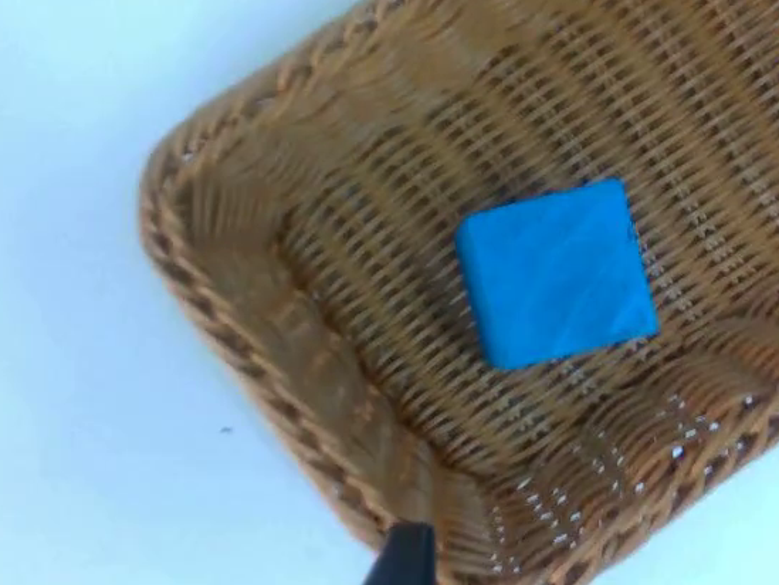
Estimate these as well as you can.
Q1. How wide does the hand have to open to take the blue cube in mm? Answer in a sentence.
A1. For the blue cube, the width is 54 mm.

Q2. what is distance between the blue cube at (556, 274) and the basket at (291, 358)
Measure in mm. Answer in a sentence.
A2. The straight-line distance between the blue cube and the basket is 91 mm.

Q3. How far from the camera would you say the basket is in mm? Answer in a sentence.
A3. From where the picture was taken, the basket is about 289 mm away.

